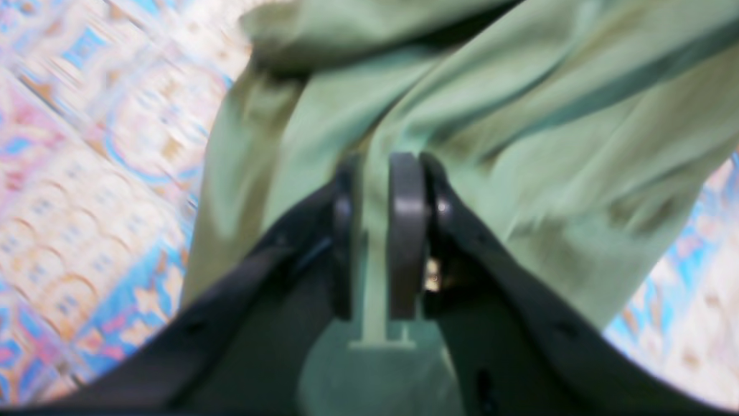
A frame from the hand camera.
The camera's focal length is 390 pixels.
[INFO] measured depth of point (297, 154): 21 centimeters
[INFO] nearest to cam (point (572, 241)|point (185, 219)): Point (572, 241)
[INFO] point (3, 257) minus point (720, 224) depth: 4 centimeters
